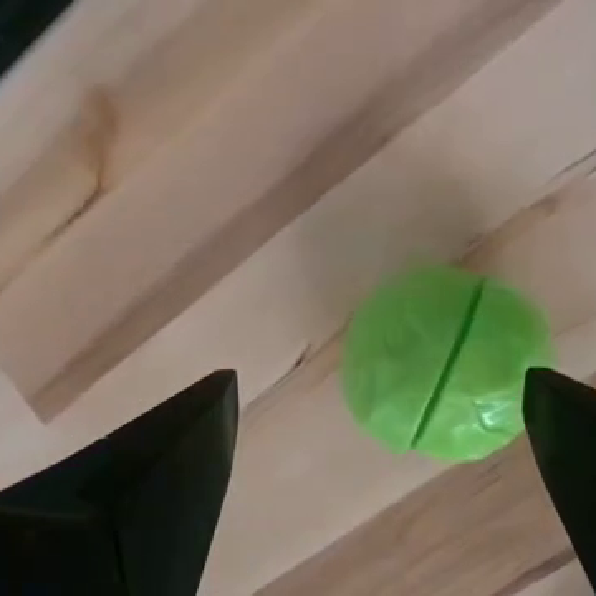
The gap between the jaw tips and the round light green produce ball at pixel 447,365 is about 0.7 in.
